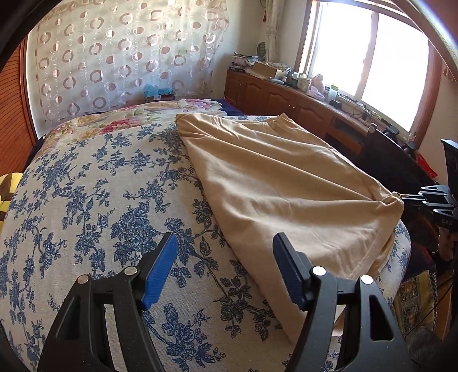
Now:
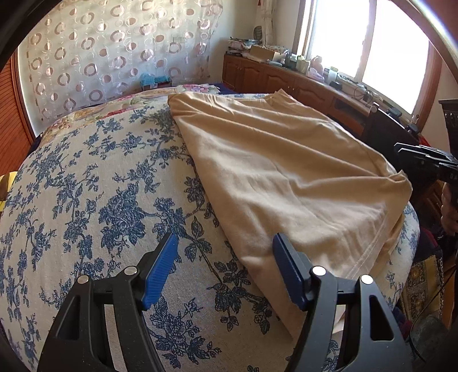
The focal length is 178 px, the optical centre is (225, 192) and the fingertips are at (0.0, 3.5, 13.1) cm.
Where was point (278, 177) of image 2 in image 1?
[280, 200]
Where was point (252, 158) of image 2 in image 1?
[256, 183]
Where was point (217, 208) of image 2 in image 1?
[223, 228]
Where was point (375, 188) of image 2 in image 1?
[368, 211]
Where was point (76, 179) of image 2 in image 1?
[86, 192]
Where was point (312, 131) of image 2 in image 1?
[312, 157]
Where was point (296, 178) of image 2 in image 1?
[296, 202]
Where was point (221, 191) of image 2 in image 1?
[227, 212]
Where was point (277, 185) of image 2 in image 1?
[279, 208]
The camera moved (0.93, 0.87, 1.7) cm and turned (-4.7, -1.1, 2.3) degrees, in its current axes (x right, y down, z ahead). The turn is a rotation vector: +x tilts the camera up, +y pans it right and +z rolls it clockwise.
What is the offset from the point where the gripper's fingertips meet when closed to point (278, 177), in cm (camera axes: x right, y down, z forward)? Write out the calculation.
Same point in image 1: (280, 200)
Lens distortion: small
With the camera's turn undone = (280, 200) rotated by (4.7, 1.1, -2.3) degrees = (284, 183)
Parallax in x = 284 - 278 = 6 px, too small to triangulate
Depth by eye ≈ 16.0 cm
Right of the camera ≈ 5.0 cm
Down from the camera ≈ -1.4 cm
Offset = (right, down, depth) - fingertips = (5.0, -1.4, 16.0) - (0.0, 3.5, 13.1) = (5.0, -4.9, 2.9) cm
Between the fingers? no
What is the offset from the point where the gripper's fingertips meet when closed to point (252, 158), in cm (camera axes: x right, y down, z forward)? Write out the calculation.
Same point in image 1: (256, 183)
Lens distortion: too large to triangulate
Depth by eye ≈ 17.7 cm
Right of the camera = (x - centre x) * depth / focal length = (252 - 225) * 17.7 / 178 = 2.7 cm
Down from the camera = (y - centre y) * depth / focal length = (158 - 192) * 17.7 / 178 = -3.4 cm
Offset = (right, down, depth) - fingertips = (2.7, -3.4, 17.7) - (0.0, 3.5, 13.1) = (2.7, -6.9, 4.6) cm
Between the fingers? no
